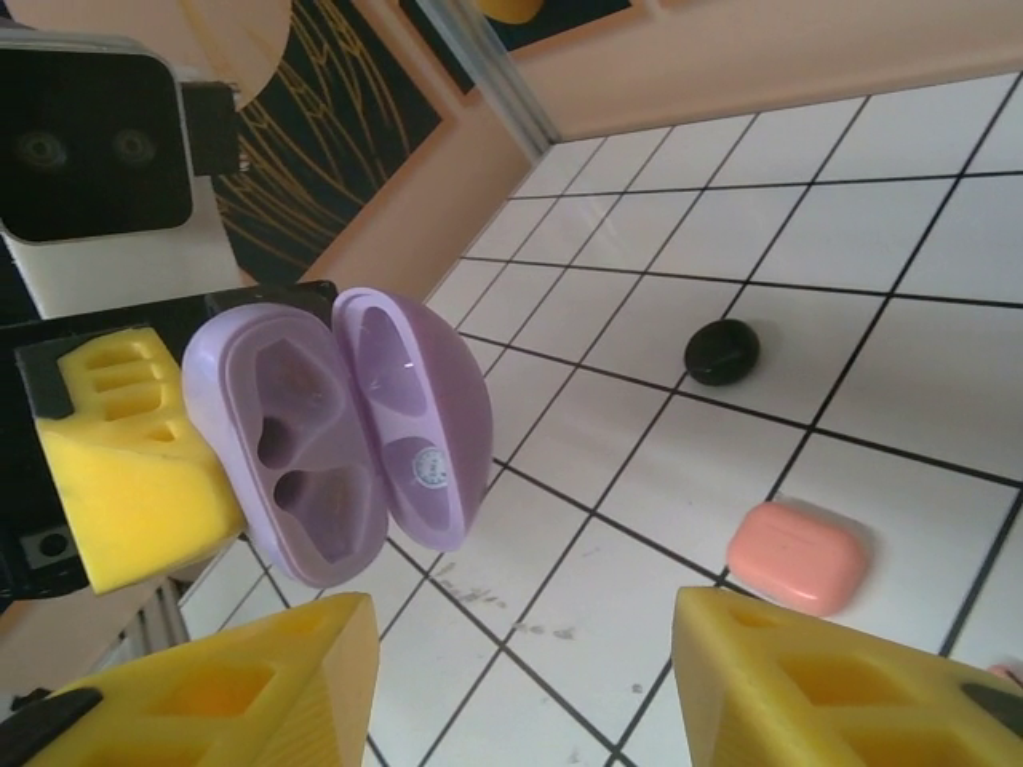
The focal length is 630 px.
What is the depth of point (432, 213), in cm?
81.3
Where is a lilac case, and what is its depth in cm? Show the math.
Pixel: (357, 422)
Endpoints: (224, 464), (484, 385)
Size in the image = sqrt((484 - 224)**2 + (464 - 385)**2) = 272 px
Actual size ~ 4.4 cm
Depth = focal length * actual size / size in the image = 630 * 4.4 / 272 = 10.2 cm
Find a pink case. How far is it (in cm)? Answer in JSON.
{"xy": [793, 555], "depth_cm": 29.5}
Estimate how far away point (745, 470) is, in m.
0.362
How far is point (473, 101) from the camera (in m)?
0.813
